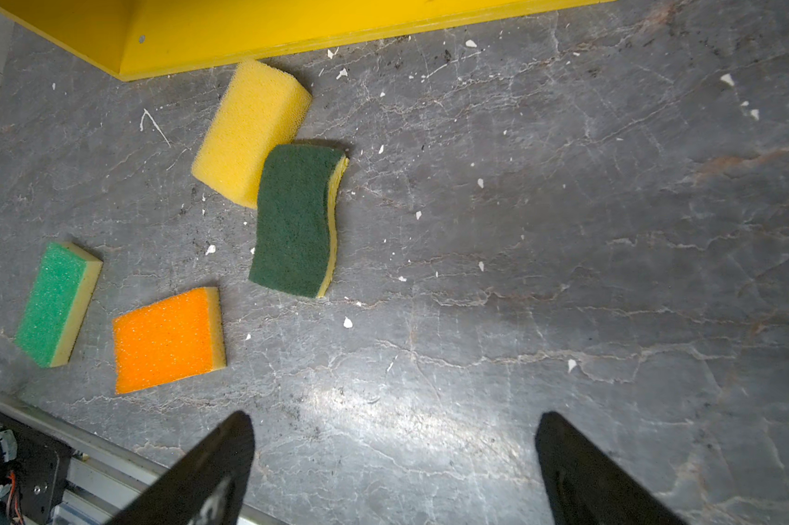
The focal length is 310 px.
[request] After rotating this photo by 180 degrees, is the dark-green sponge seen at (293, 263) to the right or left of the orange sponge seen at (169, 336)? Format: JSON
[reply] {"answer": "left"}
[request] After a quarter turn to the left, which edge would the bright green sponge seen at (70, 267) be closer to, the top or bottom? Format: JSON
[reply] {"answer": "bottom"}
[request] Someone faces the lens and wants the orange sponge seen at (169, 336). Starting from the dark-green sponge seen at (293, 263), which way should they reach, their left or right? Format: JSON
[reply] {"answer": "right"}
[request] Looking from the camera, on which side of the bright green sponge seen at (70, 267) would you find the yellow sponge seen at (265, 103), right or left? Format: JSON
[reply] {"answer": "right"}
[request] Relative to the yellow sponge seen at (265, 103), is the camera's pointing error a leftward one? Format: JSON
[reply] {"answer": "no"}
